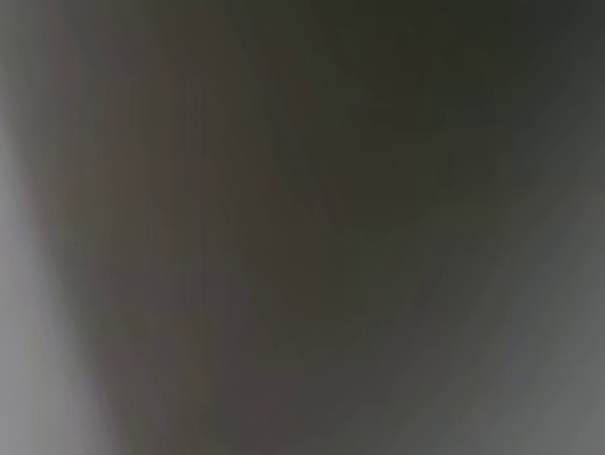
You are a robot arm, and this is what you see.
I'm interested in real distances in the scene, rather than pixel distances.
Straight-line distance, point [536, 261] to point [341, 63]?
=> 0.015 m.
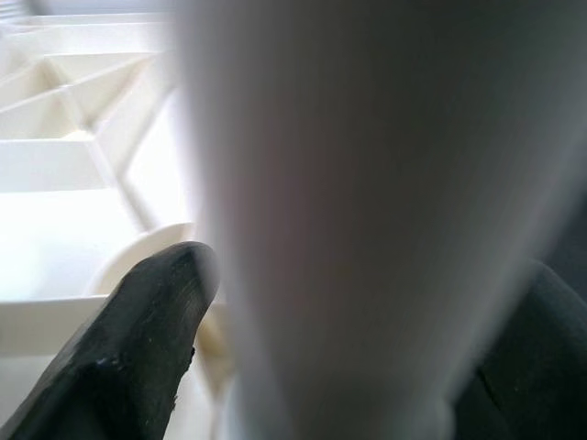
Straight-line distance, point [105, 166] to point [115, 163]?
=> 0.006 m.
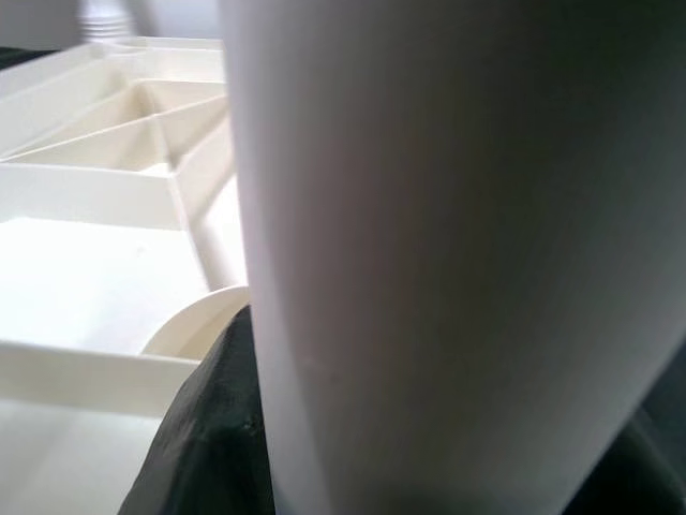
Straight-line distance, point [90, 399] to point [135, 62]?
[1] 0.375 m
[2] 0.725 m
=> [1]
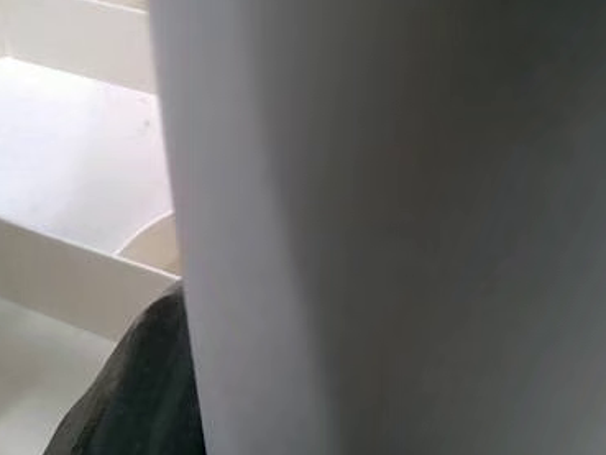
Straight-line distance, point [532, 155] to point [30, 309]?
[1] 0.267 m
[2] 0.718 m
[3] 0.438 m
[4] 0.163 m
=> [4]
